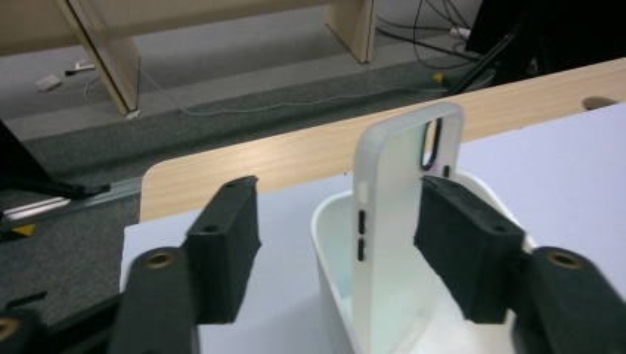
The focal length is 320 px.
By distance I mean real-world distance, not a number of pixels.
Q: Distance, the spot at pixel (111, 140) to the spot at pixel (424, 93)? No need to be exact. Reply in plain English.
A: The vector from the spot at pixel (111, 140) to the spot at pixel (424, 93) has a length of 1.4 m.
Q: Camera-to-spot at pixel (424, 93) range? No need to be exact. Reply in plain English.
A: The range from the camera to the spot at pixel (424, 93) is 1.5 m.
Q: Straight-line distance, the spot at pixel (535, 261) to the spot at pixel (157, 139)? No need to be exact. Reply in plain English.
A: The spot at pixel (535, 261) and the spot at pixel (157, 139) sit about 1.5 m from each other.
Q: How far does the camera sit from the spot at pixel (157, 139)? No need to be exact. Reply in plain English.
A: The spot at pixel (157, 139) sits 1.4 m from the camera.
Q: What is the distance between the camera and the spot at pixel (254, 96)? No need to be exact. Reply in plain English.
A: In this image, the depth of the spot at pixel (254, 96) is roughly 1.6 m.
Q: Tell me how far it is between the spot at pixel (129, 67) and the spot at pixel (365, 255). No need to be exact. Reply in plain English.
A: Measured point to point, the spot at pixel (129, 67) and the spot at pixel (365, 255) are 1.9 m apart.
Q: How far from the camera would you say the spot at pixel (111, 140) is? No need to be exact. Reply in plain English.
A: The distance from the camera to the spot at pixel (111, 140) comes out to 1.4 m.
